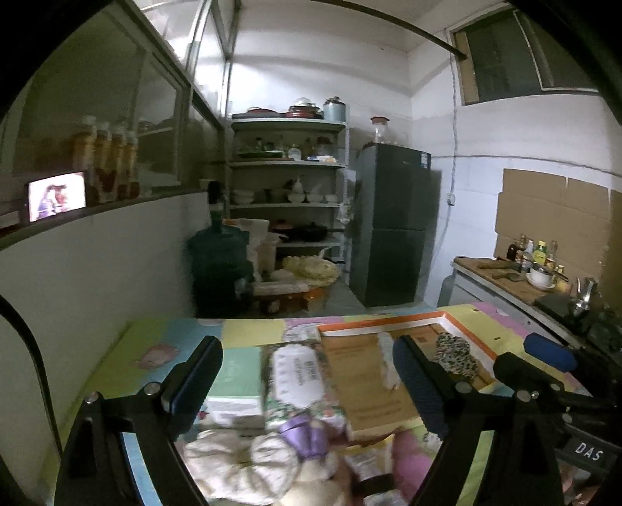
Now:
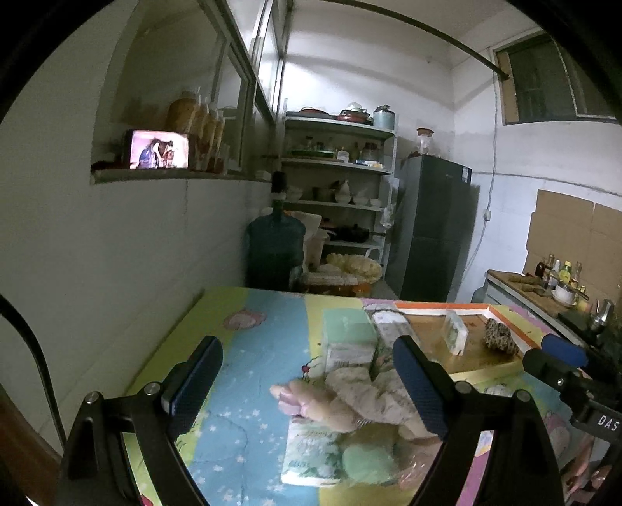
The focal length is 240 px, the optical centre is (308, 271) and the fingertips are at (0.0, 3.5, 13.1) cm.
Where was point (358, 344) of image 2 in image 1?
[240, 398]
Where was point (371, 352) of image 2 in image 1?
[256, 406]
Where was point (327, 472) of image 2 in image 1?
out of view
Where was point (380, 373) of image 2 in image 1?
[259, 435]
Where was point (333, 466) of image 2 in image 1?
out of view
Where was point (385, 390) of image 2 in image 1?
[249, 463]
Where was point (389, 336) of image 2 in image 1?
[285, 383]
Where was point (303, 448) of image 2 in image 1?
out of view
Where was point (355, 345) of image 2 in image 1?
[237, 399]
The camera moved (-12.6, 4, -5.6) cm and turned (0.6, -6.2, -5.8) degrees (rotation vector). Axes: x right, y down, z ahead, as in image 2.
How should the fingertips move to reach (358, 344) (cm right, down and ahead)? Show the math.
Same point in image 1: (240, 398)
Lens distortion: too large to triangulate
Depth ≈ 28.5 cm
Right of the camera ≈ 6.2 cm
Down from the camera ≈ 9.1 cm
Offset = (right, down, depth) - fingertips = (6.2, 9.1, 28.5) - (0.0, 3.5, 13.1) = (6.2, 5.6, 15.4) cm
Between the fingers? no
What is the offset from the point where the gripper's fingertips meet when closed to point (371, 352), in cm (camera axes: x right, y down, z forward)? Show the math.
Same point in image 1: (256, 406)
Lens distortion: too large to triangulate
Depth ≈ 28.8 cm
Right of the camera ≈ 8.0 cm
Down from the camera ≈ 10.4 cm
Offset = (right, down, depth) - fingertips = (8.0, 10.4, 28.8) - (0.0, 3.5, 13.1) = (8.0, 6.9, 15.7) cm
Between the fingers? no
